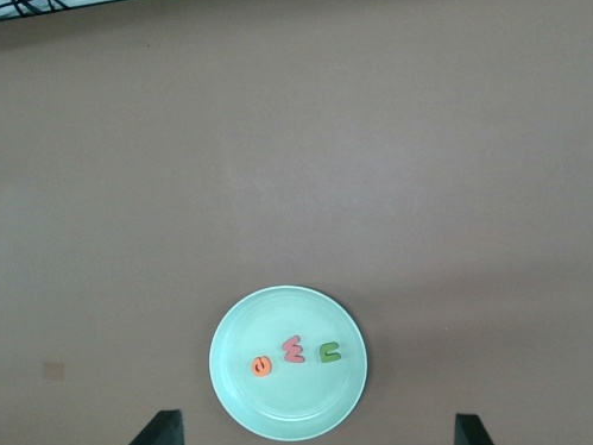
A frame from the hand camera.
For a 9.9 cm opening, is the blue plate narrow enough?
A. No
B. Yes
A.

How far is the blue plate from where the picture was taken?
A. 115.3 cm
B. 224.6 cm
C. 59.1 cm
C.

